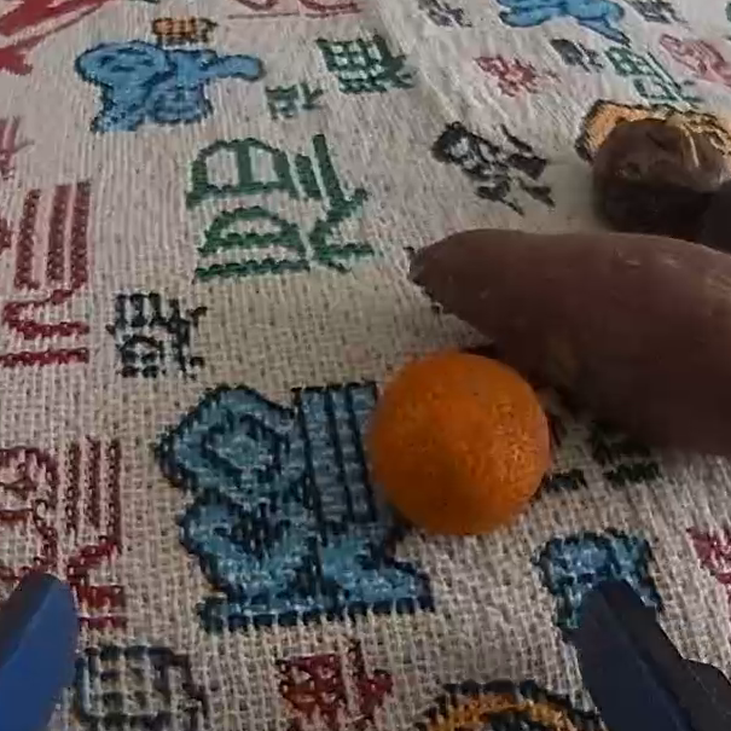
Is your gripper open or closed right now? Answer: It is open.
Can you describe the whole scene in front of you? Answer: A cream woven cloth covered in colourful stitched characters and figures fills the view. A round orange fruit rests on it beside a long reddish-brown item that looks like a sweet potato, with another dark brown object behind at the upper right. Two dark blue gripper tips show at the bottom corners.
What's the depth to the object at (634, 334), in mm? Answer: about 128 millimeters
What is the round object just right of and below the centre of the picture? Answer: It is an orange citrus fruit.
